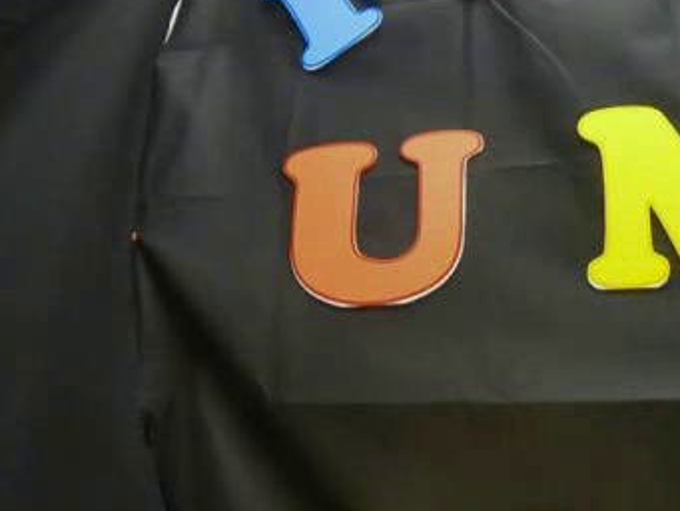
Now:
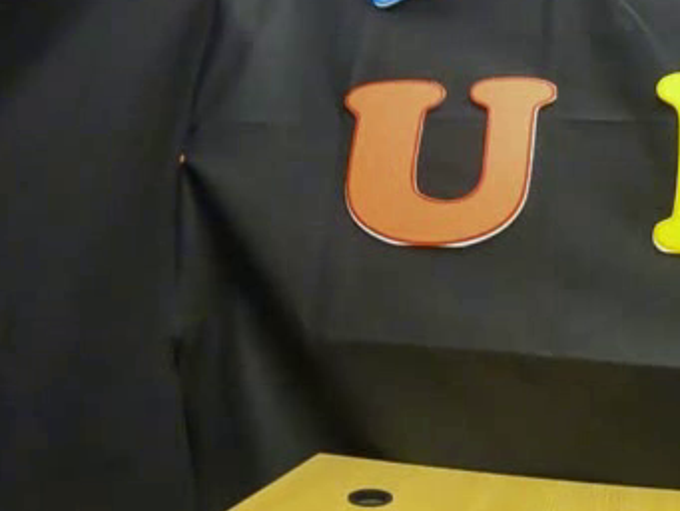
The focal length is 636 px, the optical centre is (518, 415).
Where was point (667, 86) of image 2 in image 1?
[587, 125]
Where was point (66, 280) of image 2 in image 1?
[35, 359]
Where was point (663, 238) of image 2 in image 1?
[597, 275]
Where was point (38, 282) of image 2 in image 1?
[8, 362]
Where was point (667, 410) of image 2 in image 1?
[619, 442]
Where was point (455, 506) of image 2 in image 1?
out of view
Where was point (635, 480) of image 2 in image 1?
out of view
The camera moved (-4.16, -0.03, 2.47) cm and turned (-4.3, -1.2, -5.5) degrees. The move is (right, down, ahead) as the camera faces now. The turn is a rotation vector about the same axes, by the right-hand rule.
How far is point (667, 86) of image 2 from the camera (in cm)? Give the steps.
Match in image 1: (587, 125)
Lens distortion: too large to triangulate
Estimated depth ≈ 73.5 cm
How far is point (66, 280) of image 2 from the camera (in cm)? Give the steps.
Match in image 1: (35, 359)
Lens distortion: too large to triangulate
Estimated depth ≈ 63.9 cm
